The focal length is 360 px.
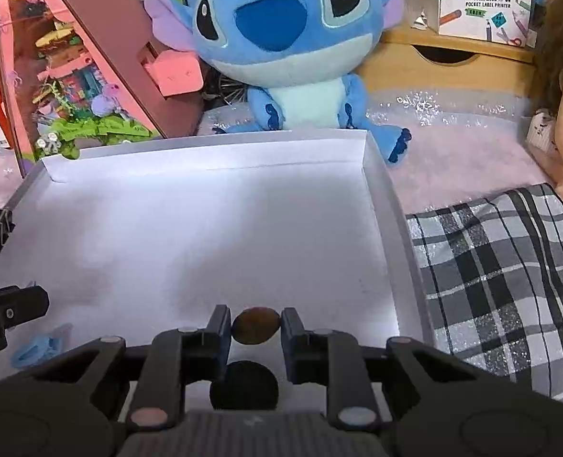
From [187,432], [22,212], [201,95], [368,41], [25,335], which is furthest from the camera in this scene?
[201,95]

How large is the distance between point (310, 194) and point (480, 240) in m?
0.125

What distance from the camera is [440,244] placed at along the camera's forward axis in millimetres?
224

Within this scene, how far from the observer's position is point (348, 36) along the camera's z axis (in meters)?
0.215

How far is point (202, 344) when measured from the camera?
94 mm

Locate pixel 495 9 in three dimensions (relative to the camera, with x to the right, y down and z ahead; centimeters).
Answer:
(23.1, -22.9, 27.3)

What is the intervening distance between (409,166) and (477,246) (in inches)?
3.99

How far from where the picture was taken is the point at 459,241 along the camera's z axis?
219mm

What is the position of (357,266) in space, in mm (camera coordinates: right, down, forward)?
(46, 23, 215)

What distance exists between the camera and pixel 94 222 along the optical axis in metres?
0.250

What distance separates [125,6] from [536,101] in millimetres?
432

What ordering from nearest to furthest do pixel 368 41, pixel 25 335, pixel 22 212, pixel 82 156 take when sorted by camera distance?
1. pixel 25 335
2. pixel 368 41
3. pixel 22 212
4. pixel 82 156

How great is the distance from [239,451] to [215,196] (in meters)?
0.225

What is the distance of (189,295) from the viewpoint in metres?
0.205

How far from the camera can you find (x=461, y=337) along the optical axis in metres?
0.175

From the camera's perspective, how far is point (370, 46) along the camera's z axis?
233 mm

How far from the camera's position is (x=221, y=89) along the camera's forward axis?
0.361 m

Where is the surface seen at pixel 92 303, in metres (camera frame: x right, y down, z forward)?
(-0.120, 0.048, 0.202)

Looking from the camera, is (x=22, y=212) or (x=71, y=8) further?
(x=22, y=212)

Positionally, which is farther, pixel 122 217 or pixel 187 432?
pixel 122 217

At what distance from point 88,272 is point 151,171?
10.4 centimetres

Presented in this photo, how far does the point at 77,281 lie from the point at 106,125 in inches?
5.52
